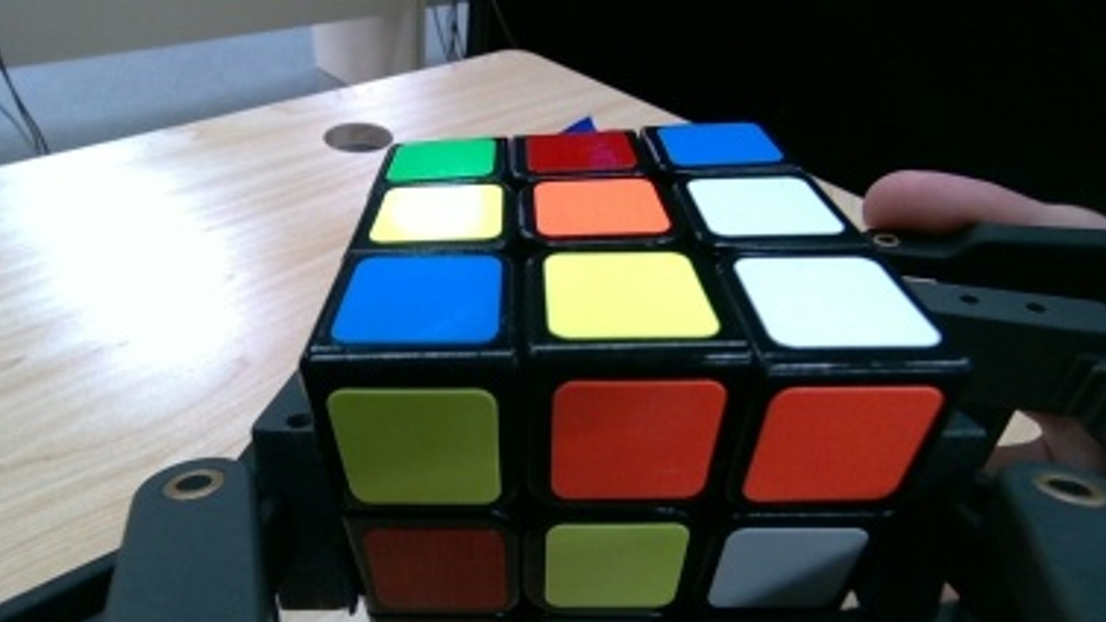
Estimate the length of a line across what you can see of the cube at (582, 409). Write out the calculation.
True size ≈ 6.0 cm
Edge pixels: (315, 426), (959, 386)
Size in the image = √((959 - 315)² + (426 - 386)²) = 645 px
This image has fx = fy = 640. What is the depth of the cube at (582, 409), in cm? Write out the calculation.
Depth = focal length × true size / size in the image = 640 × 6.0 / 645 = 6.0 cm
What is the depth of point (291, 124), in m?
0.470
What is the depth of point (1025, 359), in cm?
11.3
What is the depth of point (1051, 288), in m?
0.120
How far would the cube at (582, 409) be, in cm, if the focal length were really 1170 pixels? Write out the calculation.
Depth = focal length × true size / size in the image = 1170 × 6.0 / 645 = 10.9 cm
